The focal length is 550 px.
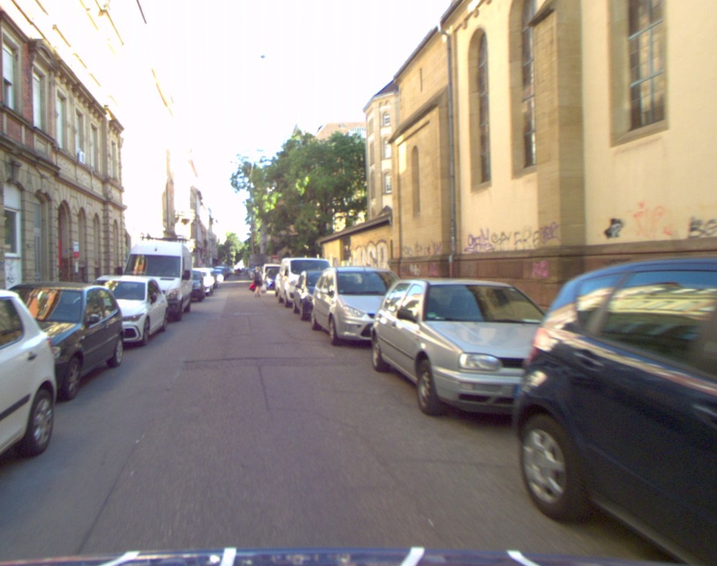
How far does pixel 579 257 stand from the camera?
464 inches

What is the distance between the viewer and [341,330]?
419 inches

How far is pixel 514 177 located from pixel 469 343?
9.37 m

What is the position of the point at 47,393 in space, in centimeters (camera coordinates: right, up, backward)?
(-282, -101, -453)

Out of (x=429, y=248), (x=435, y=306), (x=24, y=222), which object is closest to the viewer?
(x=435, y=306)

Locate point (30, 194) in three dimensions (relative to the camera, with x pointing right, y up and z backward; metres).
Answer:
(-9.02, 2.44, -13.56)

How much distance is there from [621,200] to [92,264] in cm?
1713

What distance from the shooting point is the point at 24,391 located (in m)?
3.98

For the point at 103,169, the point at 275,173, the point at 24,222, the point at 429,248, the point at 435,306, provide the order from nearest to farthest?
1. the point at 435,306
2. the point at 24,222
3. the point at 429,248
4. the point at 103,169
5. the point at 275,173

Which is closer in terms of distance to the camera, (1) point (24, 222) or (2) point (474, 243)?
(1) point (24, 222)

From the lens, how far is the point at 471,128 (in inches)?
666

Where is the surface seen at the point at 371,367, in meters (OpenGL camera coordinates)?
(0.09, -1.27, -8.62)

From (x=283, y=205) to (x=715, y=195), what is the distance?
3739 centimetres

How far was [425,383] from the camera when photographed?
6.00 meters

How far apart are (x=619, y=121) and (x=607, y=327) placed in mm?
8670

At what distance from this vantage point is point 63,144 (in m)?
17.0

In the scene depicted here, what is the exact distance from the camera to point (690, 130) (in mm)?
9490

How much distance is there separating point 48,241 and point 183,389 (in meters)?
10.9

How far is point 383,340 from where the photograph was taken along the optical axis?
778 centimetres

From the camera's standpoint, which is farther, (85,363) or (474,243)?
(474,243)

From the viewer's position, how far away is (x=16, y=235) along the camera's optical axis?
13105mm

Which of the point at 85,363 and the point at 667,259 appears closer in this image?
the point at 85,363

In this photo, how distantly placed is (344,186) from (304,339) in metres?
43.3
